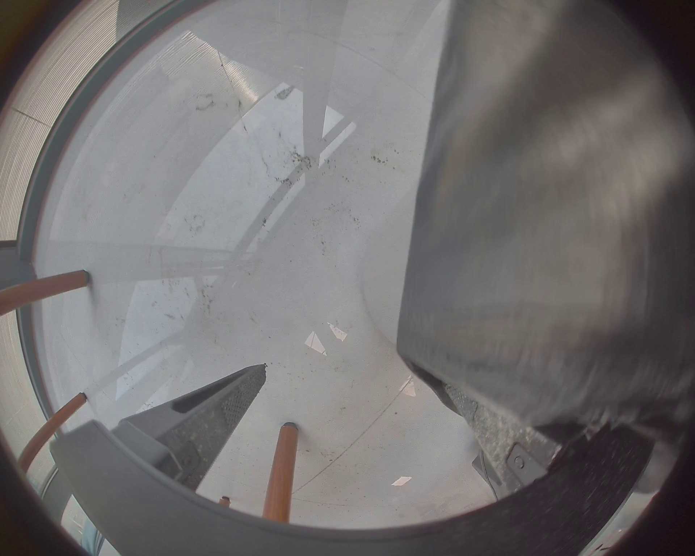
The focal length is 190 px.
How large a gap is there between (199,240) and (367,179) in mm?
244

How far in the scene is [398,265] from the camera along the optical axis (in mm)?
248

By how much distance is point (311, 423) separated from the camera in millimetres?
253

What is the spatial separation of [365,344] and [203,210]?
0.957 feet

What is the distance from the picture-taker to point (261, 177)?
219 mm

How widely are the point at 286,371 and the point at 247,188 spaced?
0.254m

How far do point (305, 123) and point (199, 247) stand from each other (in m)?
0.227

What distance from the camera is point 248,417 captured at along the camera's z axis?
9.21 inches

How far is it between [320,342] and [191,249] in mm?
216

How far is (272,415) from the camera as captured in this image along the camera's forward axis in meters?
0.239

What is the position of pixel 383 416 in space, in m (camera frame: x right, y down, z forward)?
(0.062, 0.239, 0.278)

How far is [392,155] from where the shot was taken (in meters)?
0.247

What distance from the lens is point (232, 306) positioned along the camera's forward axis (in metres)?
0.219

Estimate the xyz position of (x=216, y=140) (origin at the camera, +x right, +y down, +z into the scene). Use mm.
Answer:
(-188, -197, 196)

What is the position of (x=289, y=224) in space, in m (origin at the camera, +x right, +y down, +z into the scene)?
(-0.075, -0.068, 0.229)

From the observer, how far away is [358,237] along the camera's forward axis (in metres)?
0.246

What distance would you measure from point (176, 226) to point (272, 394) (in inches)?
10.79

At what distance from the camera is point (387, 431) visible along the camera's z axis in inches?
11.14
